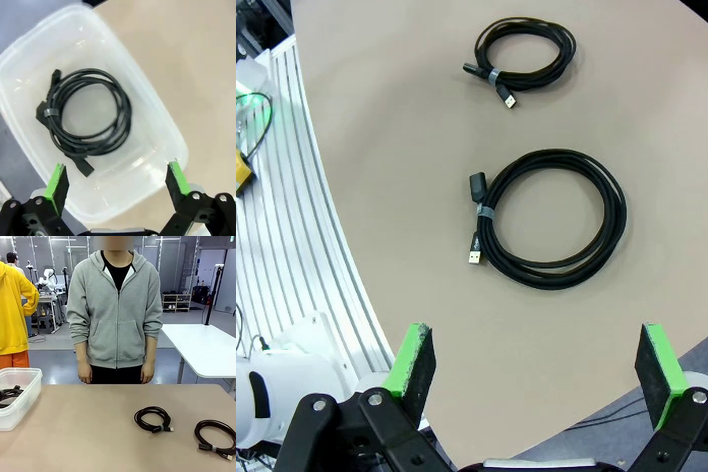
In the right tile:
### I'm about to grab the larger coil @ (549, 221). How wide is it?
~14.4 cm

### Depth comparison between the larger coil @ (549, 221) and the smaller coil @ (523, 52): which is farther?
the smaller coil

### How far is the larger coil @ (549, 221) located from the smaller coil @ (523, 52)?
~24.9 cm

